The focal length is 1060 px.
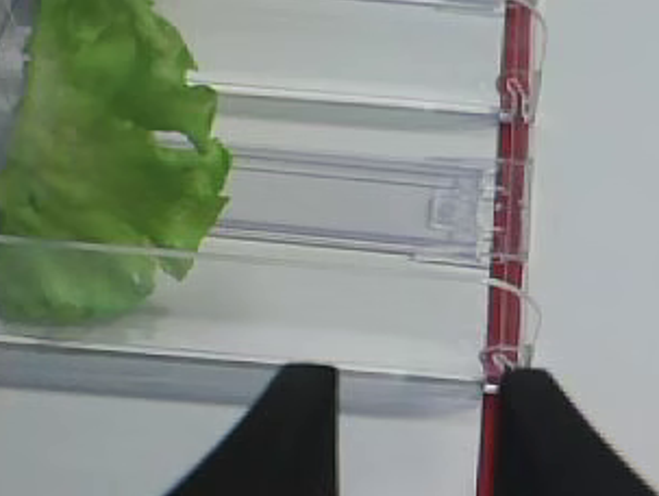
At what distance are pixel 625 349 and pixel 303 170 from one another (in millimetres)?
120

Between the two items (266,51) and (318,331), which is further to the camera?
(266,51)

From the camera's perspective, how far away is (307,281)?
328 mm

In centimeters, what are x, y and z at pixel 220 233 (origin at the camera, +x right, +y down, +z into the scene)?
(-3.4, -0.5, 34.1)

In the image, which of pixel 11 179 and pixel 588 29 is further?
pixel 588 29

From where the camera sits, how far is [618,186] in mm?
345

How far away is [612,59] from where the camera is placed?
0.38 m

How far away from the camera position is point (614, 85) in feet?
1.22

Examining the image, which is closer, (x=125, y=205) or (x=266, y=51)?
(x=125, y=205)

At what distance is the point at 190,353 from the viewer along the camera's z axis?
318mm

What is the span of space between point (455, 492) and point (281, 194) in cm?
11.5

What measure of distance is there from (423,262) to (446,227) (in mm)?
16

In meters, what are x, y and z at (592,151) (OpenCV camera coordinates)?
(0.090, -0.033, 0.354)

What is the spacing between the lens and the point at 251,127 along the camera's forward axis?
1.203 feet

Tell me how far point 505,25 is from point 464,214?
8.9 cm

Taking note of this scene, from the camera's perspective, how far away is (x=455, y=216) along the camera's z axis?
0.34 m

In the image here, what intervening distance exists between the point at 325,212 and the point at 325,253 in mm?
17

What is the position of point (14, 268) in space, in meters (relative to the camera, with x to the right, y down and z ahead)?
(-0.090, 0.006, 0.319)

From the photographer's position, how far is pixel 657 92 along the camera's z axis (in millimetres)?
368

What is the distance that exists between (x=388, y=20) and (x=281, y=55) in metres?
0.04

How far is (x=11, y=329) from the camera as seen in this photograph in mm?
326
